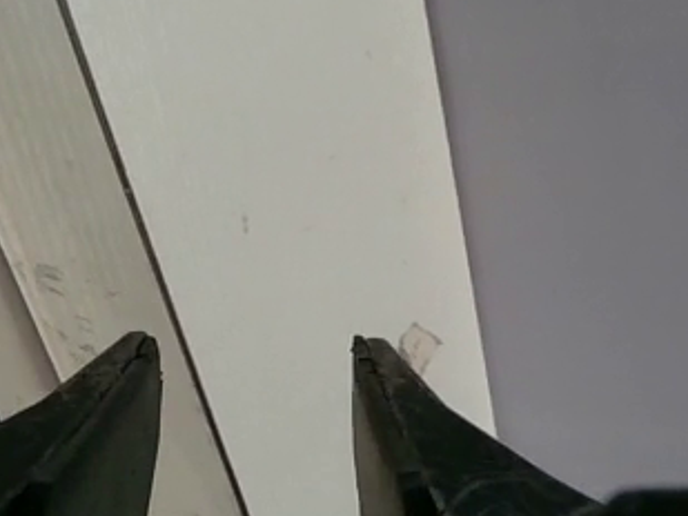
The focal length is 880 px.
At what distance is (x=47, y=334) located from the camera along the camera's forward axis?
229mm

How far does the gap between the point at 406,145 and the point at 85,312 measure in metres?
0.184

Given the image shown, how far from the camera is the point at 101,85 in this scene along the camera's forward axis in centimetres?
24.0

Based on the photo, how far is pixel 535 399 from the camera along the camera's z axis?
0.434 meters

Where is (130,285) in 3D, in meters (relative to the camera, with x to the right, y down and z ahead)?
(-0.048, 0.006, 0.192)

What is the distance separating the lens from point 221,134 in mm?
279

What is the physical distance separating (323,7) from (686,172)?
0.152 m

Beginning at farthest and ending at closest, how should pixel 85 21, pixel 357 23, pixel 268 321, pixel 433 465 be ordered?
pixel 357 23, pixel 268 321, pixel 85 21, pixel 433 465

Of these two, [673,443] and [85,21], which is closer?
[85,21]

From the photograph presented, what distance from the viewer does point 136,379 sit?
123mm

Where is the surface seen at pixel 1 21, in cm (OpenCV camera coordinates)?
(-7.0, -4.9, 17.4)

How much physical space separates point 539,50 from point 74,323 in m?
0.220

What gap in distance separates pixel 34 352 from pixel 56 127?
0.243 feet

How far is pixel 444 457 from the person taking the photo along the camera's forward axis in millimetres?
92

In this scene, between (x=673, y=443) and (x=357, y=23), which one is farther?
(x=673, y=443)

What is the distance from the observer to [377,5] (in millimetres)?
337

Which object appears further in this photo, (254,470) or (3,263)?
(254,470)

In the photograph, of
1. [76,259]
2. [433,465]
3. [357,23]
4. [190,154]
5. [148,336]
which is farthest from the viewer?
[357,23]

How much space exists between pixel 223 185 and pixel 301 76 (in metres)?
0.053

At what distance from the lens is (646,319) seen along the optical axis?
381 millimetres

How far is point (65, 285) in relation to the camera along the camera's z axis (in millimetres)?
212

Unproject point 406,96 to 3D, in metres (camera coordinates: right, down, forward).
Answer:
(0.025, -0.066, 0.358)

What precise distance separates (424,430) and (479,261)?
0.318m
